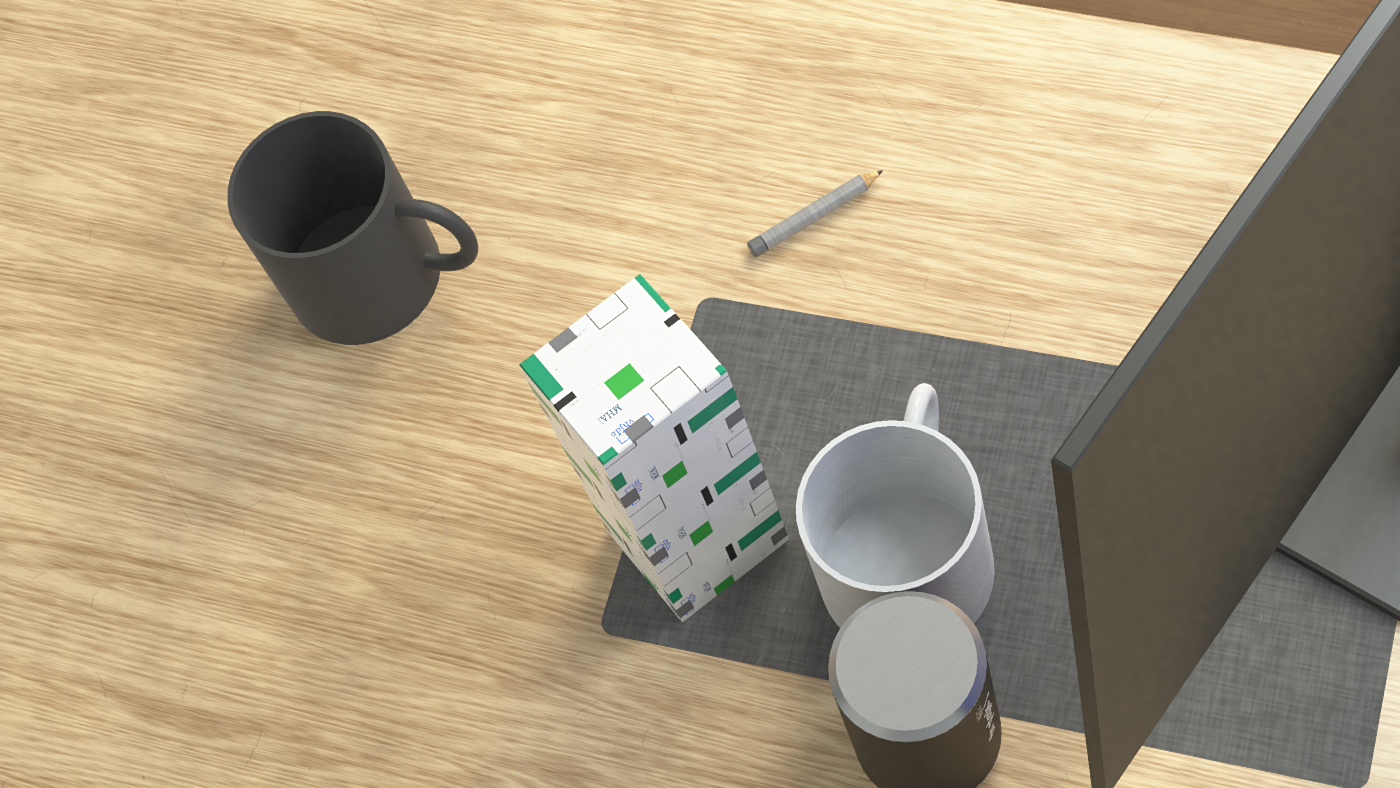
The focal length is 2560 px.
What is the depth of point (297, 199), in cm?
145.0
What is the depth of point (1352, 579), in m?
1.275
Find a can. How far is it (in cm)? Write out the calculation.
Pixel: (916, 693)
Endpoints: (839, 710), (991, 678)
Span in pixels = √((991 − 839)² + (710 − 678)²) = 155 px
Real span ≈ 7.2 cm
Distance from the camera = focal length × real span ÷ span in pixels = 2560 × 7.2 ÷ 155 = 118.9 cm
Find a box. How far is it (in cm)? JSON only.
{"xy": [658, 445], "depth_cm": 117.9}
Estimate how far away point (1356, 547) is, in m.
1.282
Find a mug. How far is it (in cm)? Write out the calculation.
Pixel: (896, 515)
Endpoints: (807, 553), (980, 491)
Span in pixels = √((980 − 807)² + (553 − 491)²) = 184 px
Real span ≈ 9.4 cm
Distance from the camera = focal length × real span ÷ span in pixels = 2560 × 9.4 ÷ 184 = 130.8 cm
